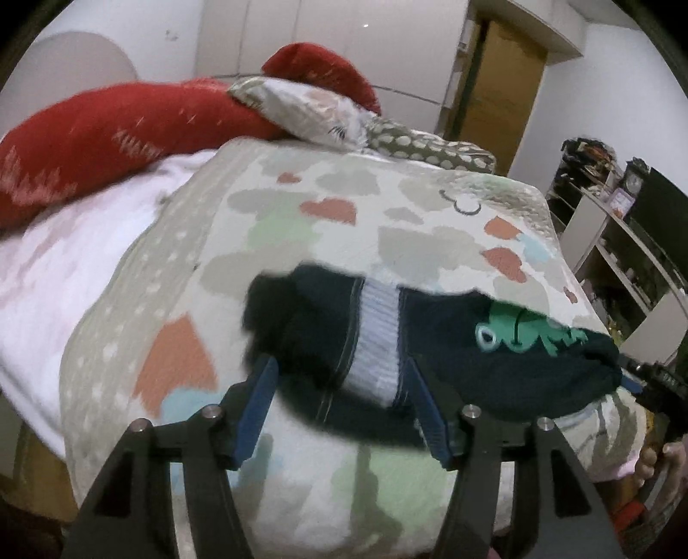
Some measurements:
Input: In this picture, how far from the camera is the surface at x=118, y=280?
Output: 215 mm
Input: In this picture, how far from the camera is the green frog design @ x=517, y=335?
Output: 238 mm
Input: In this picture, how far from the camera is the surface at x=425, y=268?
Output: 328 mm
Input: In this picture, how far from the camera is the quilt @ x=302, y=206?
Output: 396 mm
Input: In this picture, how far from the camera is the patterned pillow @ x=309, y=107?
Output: 584 mm
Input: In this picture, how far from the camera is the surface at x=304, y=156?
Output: 562 mm
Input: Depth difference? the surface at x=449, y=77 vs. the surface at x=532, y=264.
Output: 1093 mm
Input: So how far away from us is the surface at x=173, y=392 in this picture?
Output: 157 mm
